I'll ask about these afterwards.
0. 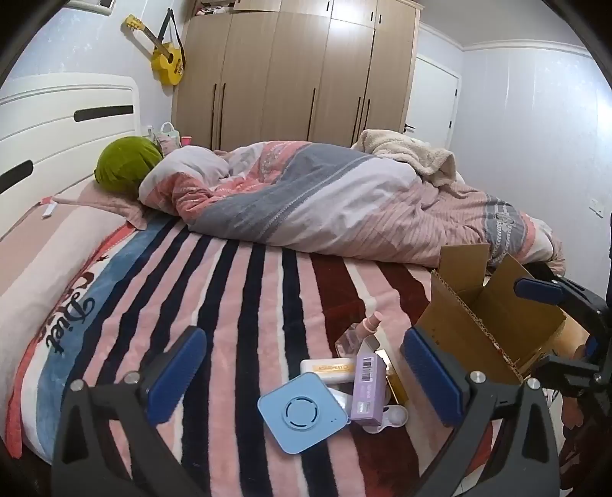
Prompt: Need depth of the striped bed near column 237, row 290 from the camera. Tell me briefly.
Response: Approximately 40.8 cm.

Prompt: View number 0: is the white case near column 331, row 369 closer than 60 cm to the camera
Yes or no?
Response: Yes.

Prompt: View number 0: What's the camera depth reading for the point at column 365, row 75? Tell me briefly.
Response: Estimated at 155.7 cm.

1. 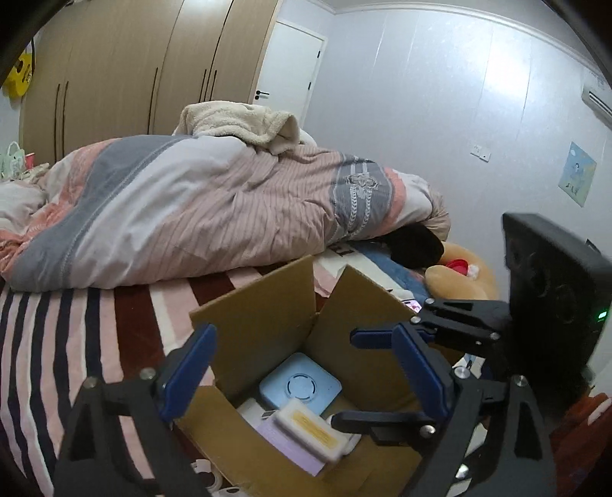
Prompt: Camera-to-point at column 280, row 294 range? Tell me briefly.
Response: That's 20.5 cm.

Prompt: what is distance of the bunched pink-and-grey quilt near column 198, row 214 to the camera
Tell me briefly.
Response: It's roughly 38.4 cm from the lens.

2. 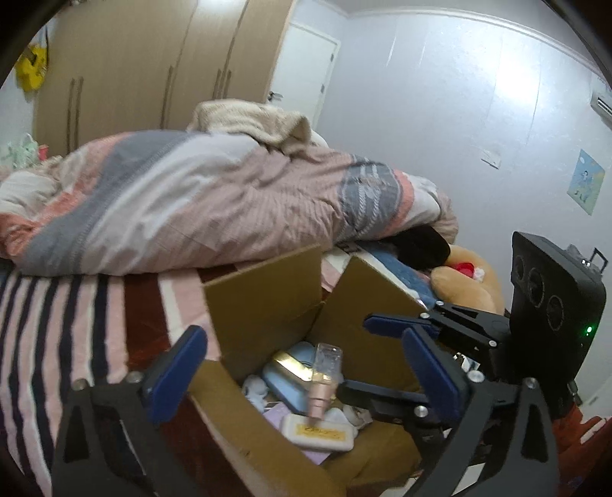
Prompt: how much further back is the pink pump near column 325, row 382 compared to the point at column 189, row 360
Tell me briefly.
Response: I'd say 13.8 cm.

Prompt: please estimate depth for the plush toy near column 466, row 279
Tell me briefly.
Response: Close to 48.5 cm.

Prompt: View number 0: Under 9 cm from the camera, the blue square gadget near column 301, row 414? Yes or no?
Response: No.

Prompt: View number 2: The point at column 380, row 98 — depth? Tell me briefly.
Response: Roughly 192.7 cm.

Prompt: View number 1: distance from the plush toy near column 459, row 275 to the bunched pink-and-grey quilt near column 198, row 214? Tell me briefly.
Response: The distance is about 60.1 cm.

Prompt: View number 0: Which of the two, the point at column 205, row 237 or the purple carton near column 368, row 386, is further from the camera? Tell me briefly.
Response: My answer is the point at column 205, row 237.

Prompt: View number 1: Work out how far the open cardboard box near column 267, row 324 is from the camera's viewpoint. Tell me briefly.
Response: Depth: 20.3 cm.

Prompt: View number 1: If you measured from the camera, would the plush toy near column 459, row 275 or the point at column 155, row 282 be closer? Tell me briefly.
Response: Closer: the point at column 155, row 282

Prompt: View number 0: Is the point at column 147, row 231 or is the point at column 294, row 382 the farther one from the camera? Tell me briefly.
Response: The point at column 147, row 231 is the farther one.

